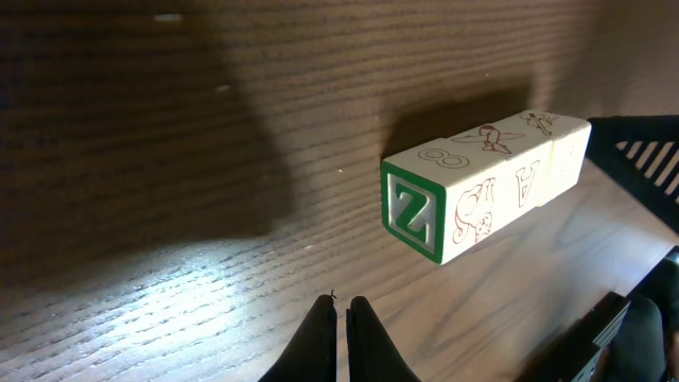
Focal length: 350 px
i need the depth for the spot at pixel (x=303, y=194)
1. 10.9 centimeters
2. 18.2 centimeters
1
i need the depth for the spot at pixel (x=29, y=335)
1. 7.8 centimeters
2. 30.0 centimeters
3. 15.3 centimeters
1
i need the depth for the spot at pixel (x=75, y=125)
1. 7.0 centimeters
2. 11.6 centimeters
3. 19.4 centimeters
1
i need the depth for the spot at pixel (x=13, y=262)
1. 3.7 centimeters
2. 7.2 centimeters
2
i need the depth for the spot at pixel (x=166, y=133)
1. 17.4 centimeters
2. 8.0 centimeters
2
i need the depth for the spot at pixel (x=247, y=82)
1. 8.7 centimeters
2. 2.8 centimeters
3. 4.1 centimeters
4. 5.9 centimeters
1
